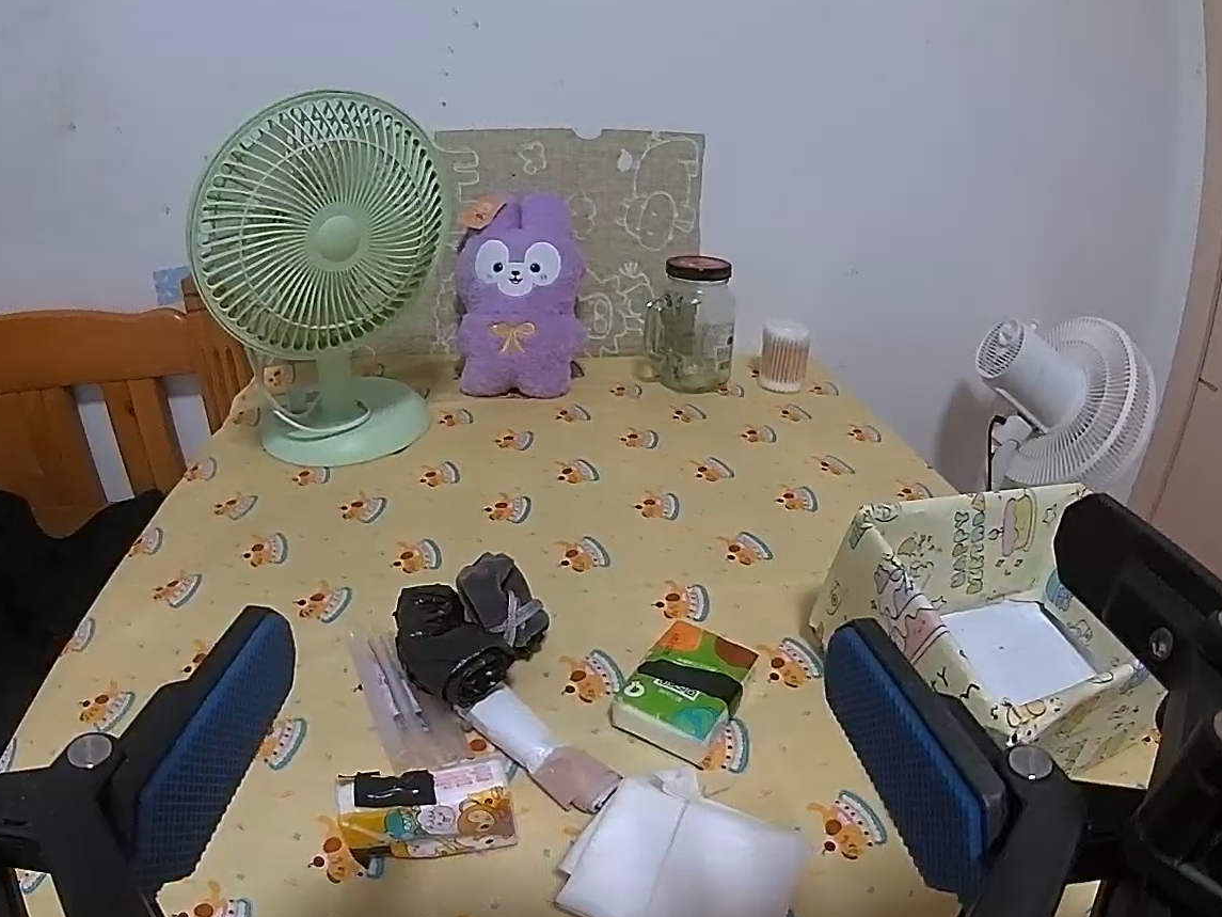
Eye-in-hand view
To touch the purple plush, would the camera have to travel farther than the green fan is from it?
yes
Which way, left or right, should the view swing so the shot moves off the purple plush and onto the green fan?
left
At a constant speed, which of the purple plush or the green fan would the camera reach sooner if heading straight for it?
the green fan
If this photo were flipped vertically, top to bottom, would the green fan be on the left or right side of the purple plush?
left
